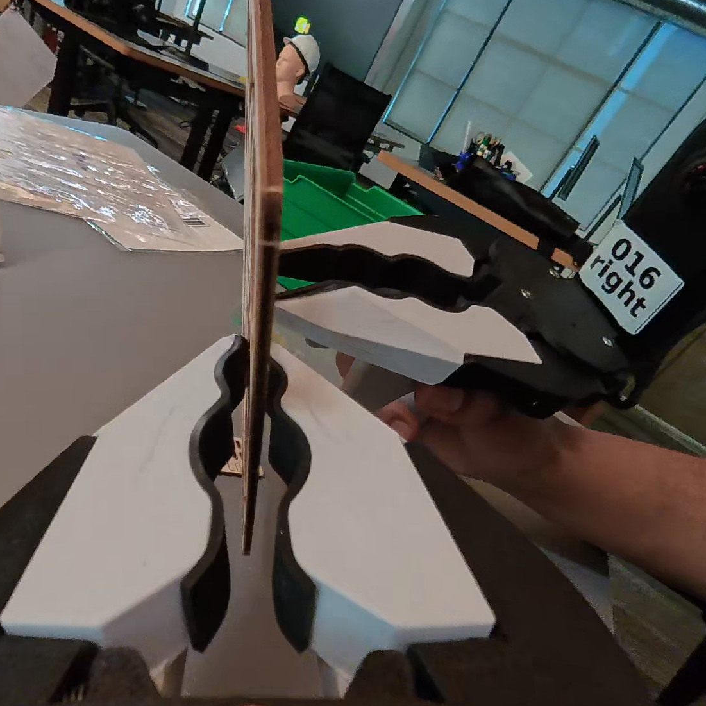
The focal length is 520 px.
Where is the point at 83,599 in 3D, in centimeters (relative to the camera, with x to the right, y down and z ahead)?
(-3.5, 3.2, 6.0)

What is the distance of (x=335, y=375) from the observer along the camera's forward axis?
1.374 ft

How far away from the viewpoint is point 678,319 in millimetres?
230

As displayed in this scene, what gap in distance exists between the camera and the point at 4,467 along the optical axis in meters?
0.189

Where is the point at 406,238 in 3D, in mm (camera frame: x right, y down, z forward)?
(18, -42, 206)

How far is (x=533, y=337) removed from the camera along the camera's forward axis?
21.0 cm

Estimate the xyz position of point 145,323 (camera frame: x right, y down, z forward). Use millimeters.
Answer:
(-145, -19, 338)

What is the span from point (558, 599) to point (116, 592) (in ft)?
0.191

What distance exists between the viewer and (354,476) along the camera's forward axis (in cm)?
8.7

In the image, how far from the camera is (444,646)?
0.063 m

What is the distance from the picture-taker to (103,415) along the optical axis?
0.801ft

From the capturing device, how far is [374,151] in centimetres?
447.5

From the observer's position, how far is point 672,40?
231.97 inches
